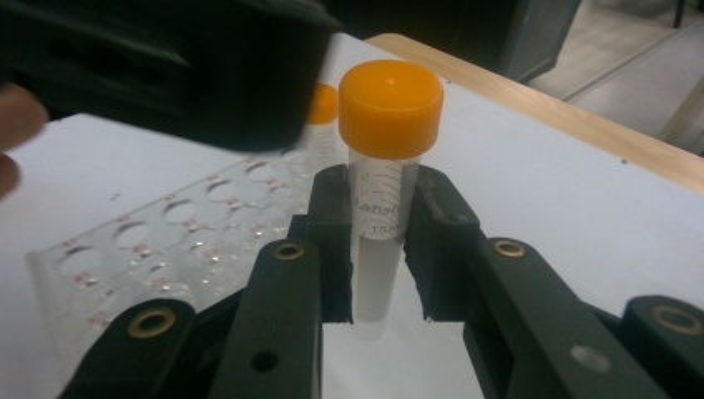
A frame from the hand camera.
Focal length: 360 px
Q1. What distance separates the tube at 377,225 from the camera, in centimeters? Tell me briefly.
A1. The tube at 377,225 has a depth from the camera of 8.0cm.

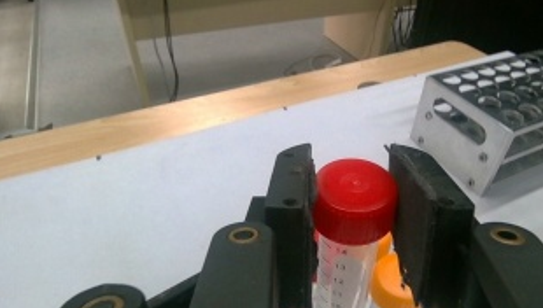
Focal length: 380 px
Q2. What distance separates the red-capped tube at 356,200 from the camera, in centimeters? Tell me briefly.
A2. The red-capped tube at 356,200 has a depth from the camera of 9.7cm.

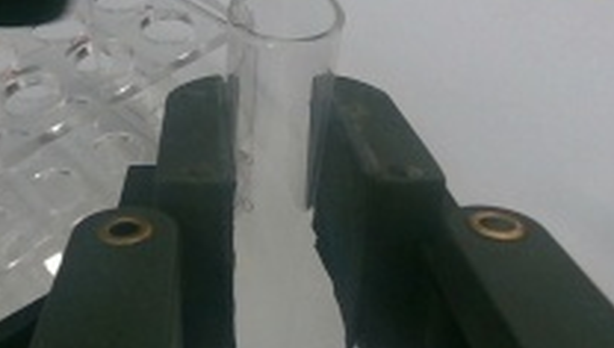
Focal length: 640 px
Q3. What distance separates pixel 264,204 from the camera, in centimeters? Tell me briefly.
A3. Pixel 264,204 has a depth from the camera of 9.2cm.

